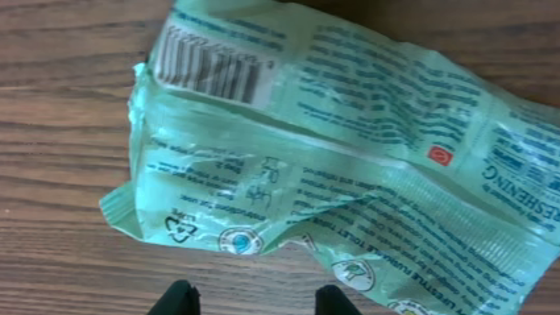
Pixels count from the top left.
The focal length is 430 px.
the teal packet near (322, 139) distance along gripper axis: 2 cm
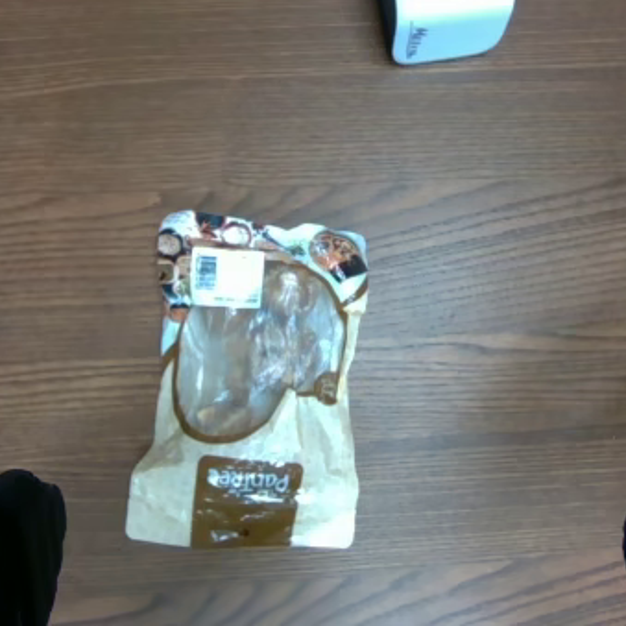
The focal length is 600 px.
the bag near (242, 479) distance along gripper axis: 23 cm
